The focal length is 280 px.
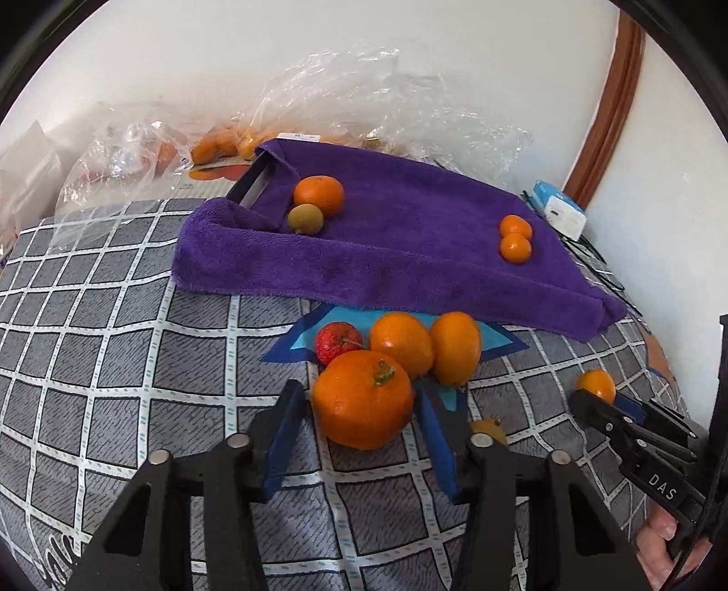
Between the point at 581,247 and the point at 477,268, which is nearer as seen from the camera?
the point at 477,268

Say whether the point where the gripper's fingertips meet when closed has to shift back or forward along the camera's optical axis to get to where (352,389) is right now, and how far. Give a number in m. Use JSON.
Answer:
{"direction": "back", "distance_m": 0.030}

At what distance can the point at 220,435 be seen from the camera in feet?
0.332

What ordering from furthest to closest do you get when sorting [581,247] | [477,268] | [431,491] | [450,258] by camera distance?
[581,247], [450,258], [477,268], [431,491]

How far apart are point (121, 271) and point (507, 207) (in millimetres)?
423

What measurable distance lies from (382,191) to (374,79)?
0.657 ft

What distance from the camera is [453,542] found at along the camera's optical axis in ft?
0.290

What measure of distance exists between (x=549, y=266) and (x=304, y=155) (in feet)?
0.966

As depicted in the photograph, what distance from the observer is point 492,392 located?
150 millimetres

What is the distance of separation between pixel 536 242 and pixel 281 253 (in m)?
0.288

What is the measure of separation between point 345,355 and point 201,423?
0.071m

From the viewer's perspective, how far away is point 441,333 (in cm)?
14.1

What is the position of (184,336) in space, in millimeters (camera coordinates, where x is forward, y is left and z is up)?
(127, 92, -11)

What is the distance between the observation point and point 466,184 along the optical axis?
0.308 metres

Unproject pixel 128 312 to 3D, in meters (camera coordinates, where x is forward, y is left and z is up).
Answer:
(0.125, 0.137, 0.002)

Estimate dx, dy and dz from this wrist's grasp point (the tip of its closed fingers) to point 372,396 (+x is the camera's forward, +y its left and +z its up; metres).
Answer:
(-0.031, -0.005, 0.006)

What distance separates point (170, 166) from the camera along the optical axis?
0.634ft

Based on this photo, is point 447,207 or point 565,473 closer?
point 565,473

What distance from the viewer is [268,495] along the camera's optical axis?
6.2 centimetres

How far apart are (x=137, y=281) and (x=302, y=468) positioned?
154 millimetres

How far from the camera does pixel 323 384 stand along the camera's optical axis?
0.106m

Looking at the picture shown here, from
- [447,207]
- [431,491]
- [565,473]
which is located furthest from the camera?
[447,207]

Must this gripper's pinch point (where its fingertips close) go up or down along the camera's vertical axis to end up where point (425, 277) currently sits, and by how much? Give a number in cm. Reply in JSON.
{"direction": "up", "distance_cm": 5.7}

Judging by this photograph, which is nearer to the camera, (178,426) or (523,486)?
(523,486)

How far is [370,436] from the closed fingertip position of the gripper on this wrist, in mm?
34

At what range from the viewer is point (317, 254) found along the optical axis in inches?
5.69

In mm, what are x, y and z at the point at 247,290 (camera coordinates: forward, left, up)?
(153, 65, 15)
